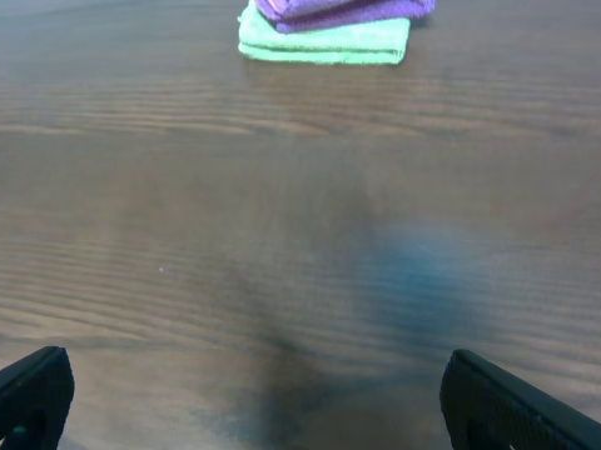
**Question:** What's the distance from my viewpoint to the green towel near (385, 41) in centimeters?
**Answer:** 35.0 cm

